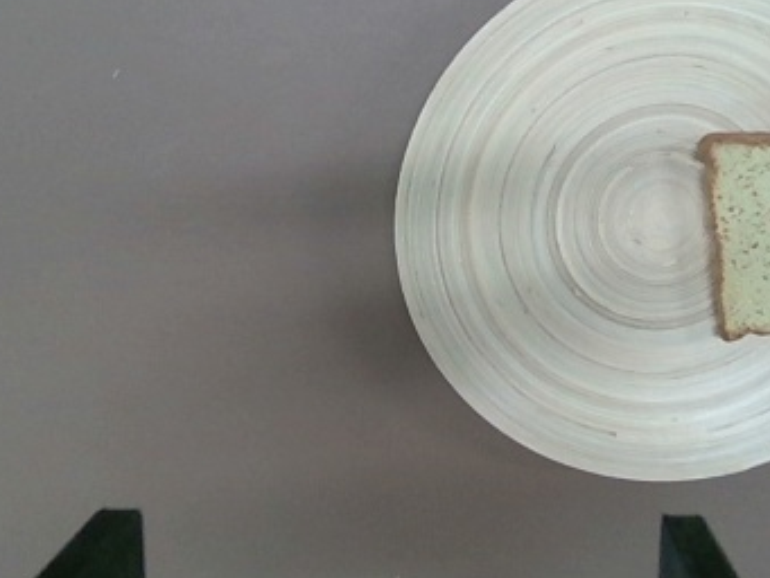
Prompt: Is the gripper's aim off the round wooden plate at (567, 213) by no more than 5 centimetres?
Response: no

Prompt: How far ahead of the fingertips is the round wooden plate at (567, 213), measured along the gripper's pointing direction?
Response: 33.4 centimetres

